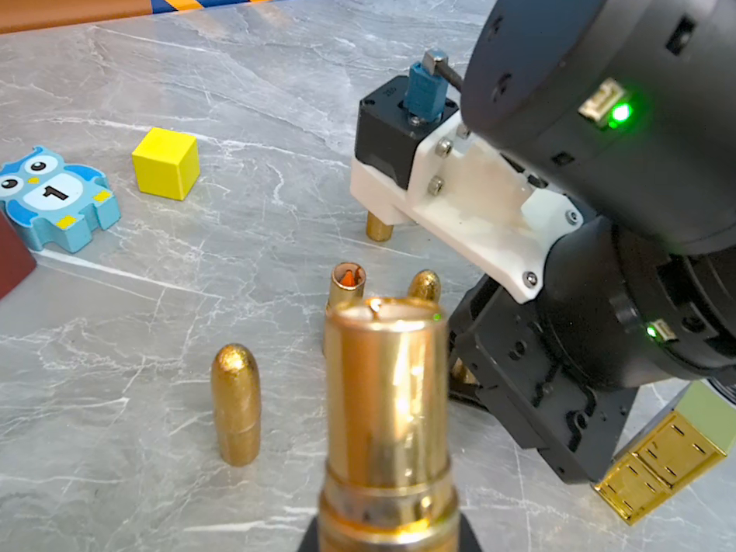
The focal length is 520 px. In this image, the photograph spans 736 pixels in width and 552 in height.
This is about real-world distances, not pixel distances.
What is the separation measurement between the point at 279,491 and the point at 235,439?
0.110 ft

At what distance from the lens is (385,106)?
198mm

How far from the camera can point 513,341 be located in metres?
0.182

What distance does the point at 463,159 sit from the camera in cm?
19.4

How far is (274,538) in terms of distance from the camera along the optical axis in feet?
0.754

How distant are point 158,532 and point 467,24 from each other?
54.9 cm

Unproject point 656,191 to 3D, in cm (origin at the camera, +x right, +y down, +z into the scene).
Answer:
(5.8, -1.6, 10.2)

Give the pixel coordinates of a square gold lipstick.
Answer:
[670,463]

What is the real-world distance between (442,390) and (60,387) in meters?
0.247

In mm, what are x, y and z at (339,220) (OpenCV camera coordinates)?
(-18, -35, 352)

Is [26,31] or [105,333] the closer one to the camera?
[105,333]

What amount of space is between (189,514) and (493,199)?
0.579ft

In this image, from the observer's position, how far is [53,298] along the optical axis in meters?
0.288

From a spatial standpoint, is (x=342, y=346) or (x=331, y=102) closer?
(x=342, y=346)

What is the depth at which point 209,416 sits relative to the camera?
25.9 centimetres

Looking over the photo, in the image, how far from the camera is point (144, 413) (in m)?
0.256

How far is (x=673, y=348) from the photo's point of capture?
0.509 ft

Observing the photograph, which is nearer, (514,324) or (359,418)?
(359,418)
